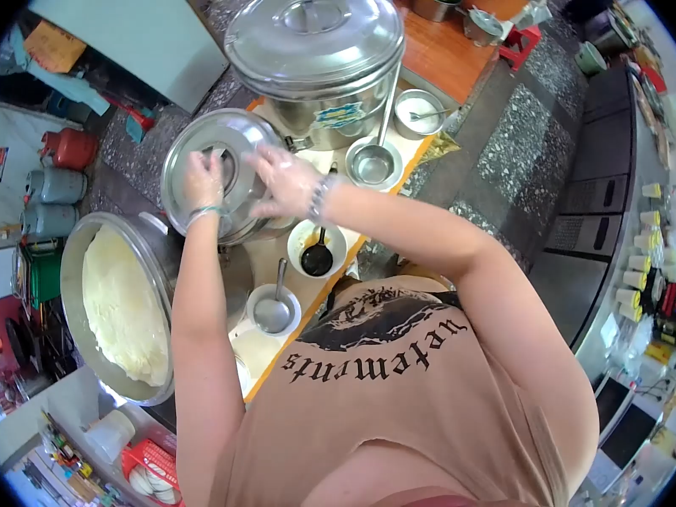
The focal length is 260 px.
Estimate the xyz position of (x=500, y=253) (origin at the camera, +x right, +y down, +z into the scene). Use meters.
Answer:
(0.174, -0.001, 0.239)

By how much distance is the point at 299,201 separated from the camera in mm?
340

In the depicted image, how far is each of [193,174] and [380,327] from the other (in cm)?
38.0

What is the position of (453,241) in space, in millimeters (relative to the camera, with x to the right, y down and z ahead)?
(130, -14, 273)

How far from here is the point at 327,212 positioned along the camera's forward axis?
0.335m

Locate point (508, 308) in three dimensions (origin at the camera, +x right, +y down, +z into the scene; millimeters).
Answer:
(166, 53, 209)

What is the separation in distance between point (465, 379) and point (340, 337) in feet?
0.465

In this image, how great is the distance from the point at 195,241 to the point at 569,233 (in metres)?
1.707

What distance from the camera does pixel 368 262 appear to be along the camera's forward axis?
1.417 metres

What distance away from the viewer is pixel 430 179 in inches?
54.47

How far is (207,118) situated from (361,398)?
0.540 m

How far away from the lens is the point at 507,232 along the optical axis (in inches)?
54.55

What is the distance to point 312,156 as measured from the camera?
0.789 meters

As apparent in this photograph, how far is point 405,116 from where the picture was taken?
0.728m

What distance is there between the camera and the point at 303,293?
87.1 centimetres

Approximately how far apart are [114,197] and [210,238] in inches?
75.72

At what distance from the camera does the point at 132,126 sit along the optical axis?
1.284m

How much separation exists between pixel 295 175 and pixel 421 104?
0.627 m
